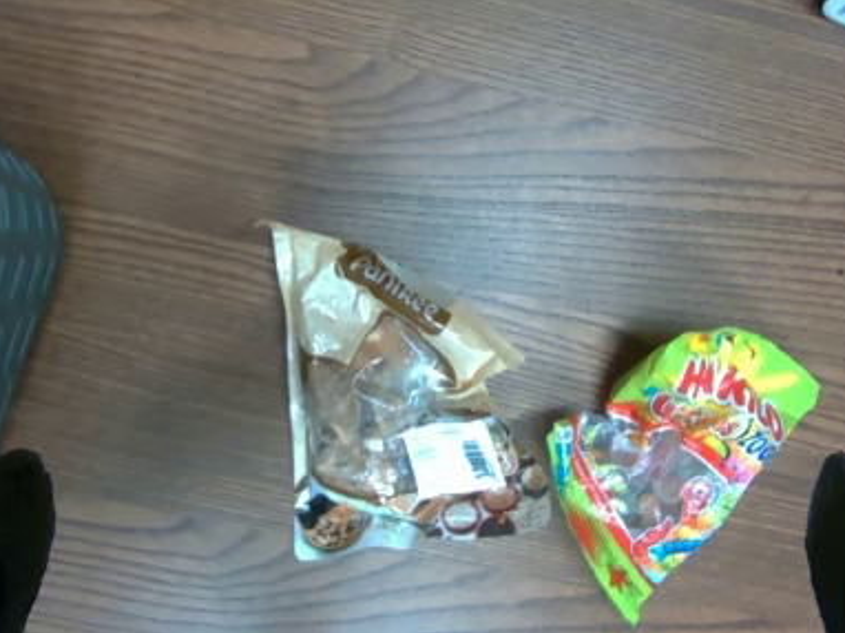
Input: To drag the packet seen at 655,461 away from the centre of the photo, which way should it be pulled, left or right?
A. right B. left
Output: A
Input: Would a gripper entering from the left border of the photo reach the packet seen at 655,461 sooner than one entering from the right border?
A. no B. yes
Output: A
